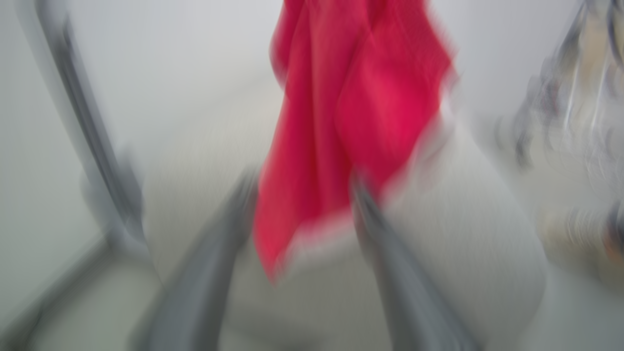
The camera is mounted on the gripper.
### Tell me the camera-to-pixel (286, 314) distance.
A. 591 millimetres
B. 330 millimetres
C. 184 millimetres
B.

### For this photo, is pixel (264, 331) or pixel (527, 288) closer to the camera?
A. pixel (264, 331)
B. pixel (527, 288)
B.

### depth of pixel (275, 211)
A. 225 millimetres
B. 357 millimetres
A.

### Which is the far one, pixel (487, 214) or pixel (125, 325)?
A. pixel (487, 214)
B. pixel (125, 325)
B.

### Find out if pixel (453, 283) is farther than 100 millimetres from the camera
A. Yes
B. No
A.

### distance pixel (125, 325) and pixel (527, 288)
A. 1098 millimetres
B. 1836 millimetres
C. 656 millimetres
C.

